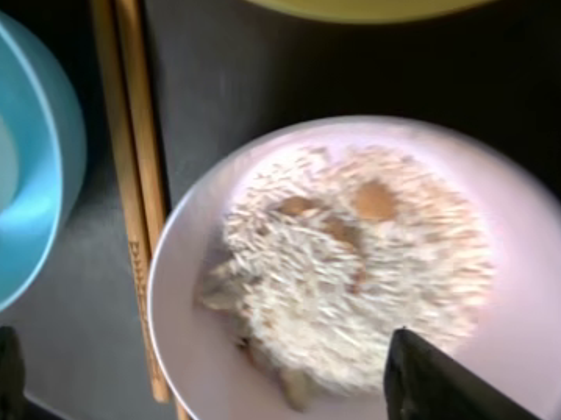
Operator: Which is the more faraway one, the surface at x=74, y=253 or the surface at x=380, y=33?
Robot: surface at x=74, y=253
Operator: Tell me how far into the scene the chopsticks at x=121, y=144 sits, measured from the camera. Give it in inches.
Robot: 7.1
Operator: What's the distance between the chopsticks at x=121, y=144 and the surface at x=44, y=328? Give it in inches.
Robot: 3.7
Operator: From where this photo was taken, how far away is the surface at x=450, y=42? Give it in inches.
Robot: 6.6
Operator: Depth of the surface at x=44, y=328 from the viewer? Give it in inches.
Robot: 8.2
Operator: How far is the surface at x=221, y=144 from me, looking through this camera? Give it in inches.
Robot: 7.2
